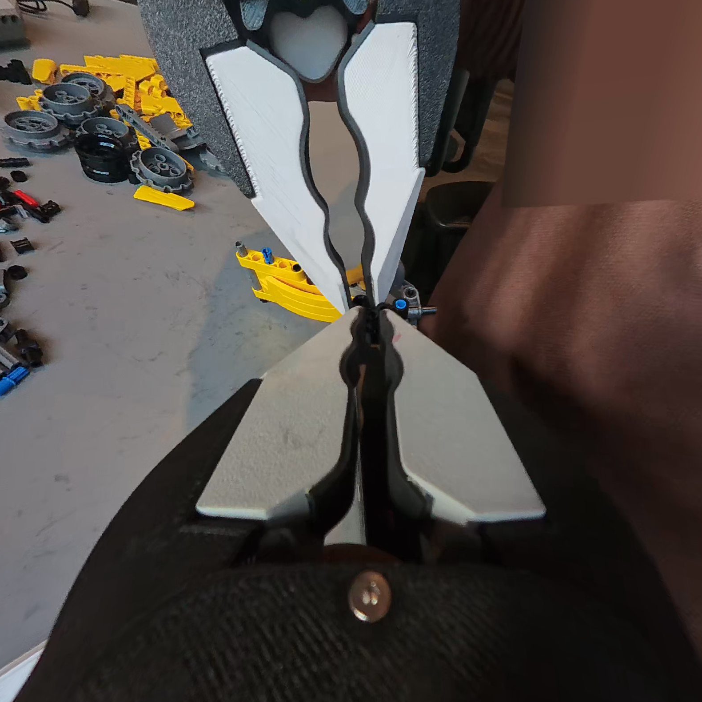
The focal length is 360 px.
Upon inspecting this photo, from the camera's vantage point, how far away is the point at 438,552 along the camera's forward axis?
0.066m

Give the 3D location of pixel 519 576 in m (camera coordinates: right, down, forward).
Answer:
(0.025, 0.033, 0.051)

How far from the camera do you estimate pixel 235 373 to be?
21.3 centimetres

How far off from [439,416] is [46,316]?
0.227 m

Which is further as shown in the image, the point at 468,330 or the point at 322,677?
the point at 468,330

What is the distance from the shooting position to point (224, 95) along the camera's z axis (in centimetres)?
11.4

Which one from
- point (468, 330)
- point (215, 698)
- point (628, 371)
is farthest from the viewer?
point (468, 330)

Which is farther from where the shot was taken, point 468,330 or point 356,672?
point 468,330

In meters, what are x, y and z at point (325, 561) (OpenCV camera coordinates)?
(-0.010, 0.088, 0.152)

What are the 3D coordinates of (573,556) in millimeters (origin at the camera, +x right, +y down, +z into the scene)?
(36, 33, 56)

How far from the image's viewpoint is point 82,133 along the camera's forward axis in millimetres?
267

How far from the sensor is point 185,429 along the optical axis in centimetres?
19.0

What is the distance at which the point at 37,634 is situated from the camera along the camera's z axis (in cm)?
14.0

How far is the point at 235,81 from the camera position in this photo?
0.112 metres

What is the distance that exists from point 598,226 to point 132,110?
1.127 ft

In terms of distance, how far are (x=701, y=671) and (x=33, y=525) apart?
210mm

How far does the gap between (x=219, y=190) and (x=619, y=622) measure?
0.335m

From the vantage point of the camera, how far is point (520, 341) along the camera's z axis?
0.156 metres

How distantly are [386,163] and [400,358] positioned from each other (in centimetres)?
7.4

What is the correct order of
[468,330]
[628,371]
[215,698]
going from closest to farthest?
[215,698] → [628,371] → [468,330]

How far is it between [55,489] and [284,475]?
15.1cm

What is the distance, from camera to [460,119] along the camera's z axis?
0.968m

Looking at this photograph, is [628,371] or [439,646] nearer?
[439,646]
